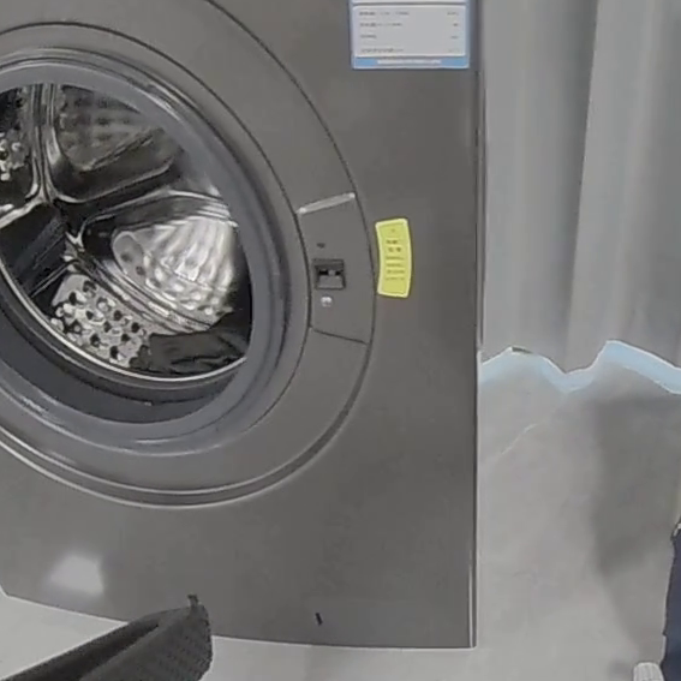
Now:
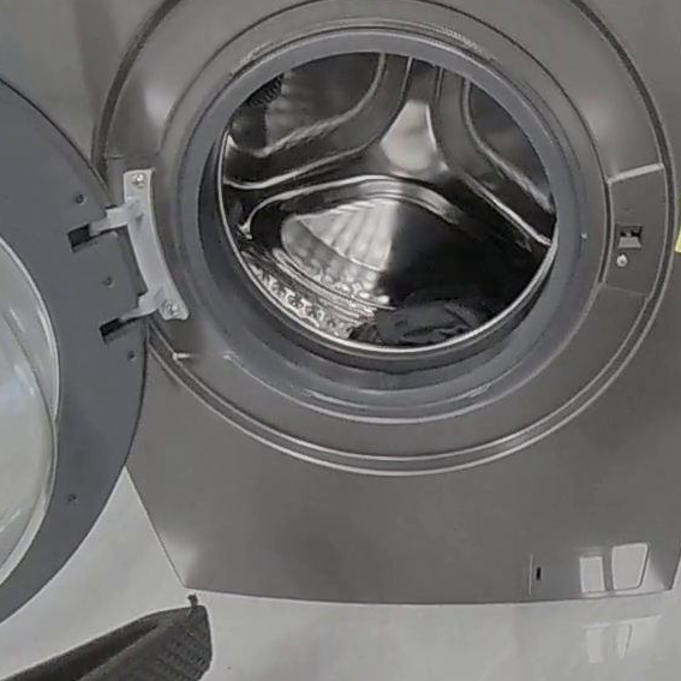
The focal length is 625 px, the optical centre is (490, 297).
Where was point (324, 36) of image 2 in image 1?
[7, 69]
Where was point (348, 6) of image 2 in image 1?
[28, 38]
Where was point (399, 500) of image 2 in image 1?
[161, 532]
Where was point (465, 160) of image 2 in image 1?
hidden
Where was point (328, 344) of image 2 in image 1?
[91, 368]
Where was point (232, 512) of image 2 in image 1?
[23, 528]
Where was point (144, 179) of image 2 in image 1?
out of view
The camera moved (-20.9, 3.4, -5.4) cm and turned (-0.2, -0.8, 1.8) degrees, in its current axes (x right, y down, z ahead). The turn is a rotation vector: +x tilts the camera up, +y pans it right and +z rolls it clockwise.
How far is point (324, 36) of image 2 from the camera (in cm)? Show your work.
Match in image 1: (7, 69)
Lens distortion: too large to triangulate
Depth by eye ≈ 39.4 cm
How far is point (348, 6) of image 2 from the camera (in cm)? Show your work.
Match in image 1: (28, 38)
Lens distortion: too large to triangulate
Depth by eye ≈ 39.2 cm
